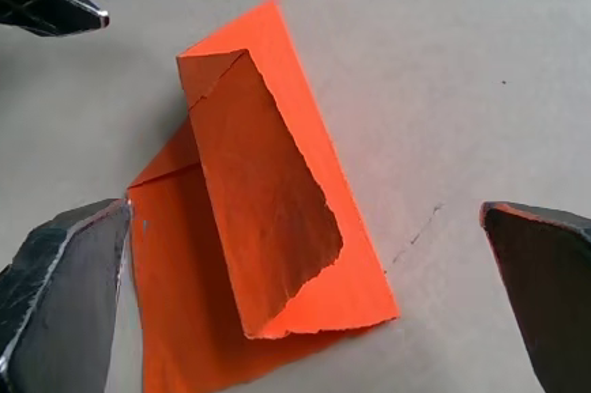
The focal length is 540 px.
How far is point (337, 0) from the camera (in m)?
0.244
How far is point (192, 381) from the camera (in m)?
0.157
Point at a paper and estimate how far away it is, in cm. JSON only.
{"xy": [256, 264], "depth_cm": 14.2}
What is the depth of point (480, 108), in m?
0.184
